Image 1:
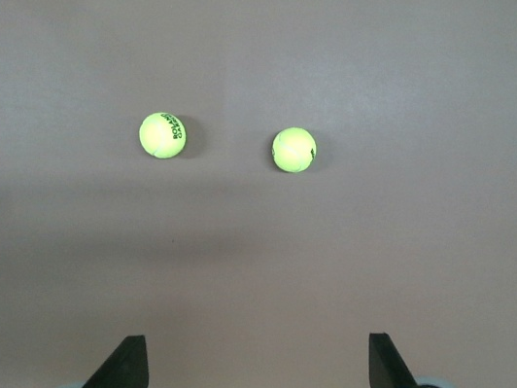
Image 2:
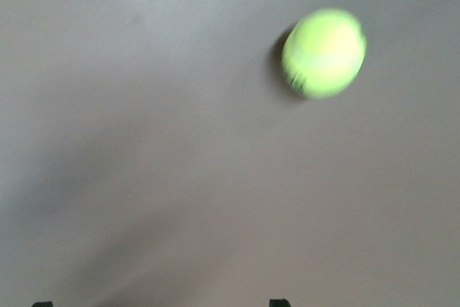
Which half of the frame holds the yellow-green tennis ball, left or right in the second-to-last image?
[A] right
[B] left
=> B
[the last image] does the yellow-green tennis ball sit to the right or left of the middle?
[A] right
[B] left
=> A
